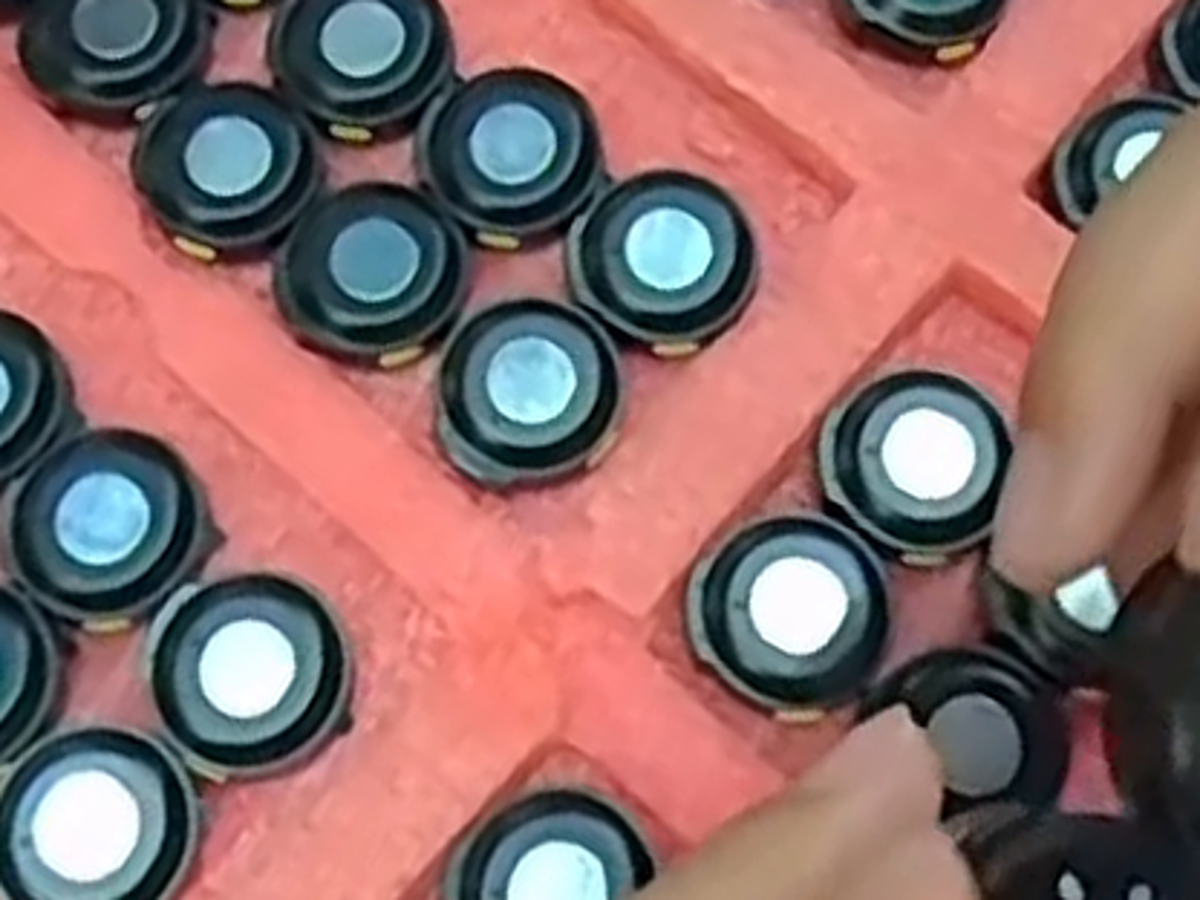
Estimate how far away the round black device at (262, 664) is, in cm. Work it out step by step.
Edges: (249, 573), (249, 781)
Real size ≈ 3.1 cm
Size in pixels = 781 − 573 = 208 px
Focal length ≈ 1950 px
Depth = focal length × real size / size in pixels = 1950 × 3.1 / 208 = 29.1 cm
